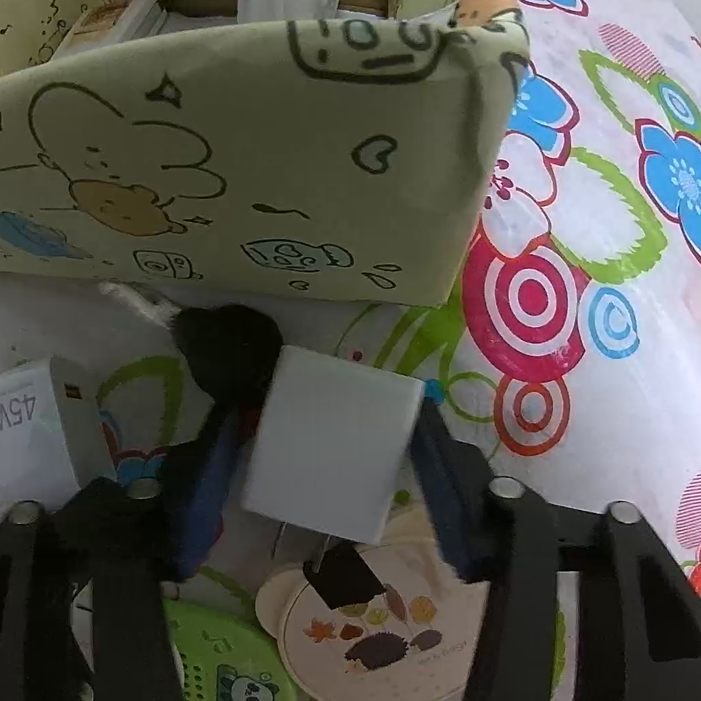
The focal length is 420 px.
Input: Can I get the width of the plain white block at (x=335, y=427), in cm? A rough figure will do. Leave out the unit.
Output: 4
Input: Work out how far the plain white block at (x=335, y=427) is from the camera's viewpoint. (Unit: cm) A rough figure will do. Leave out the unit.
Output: 10
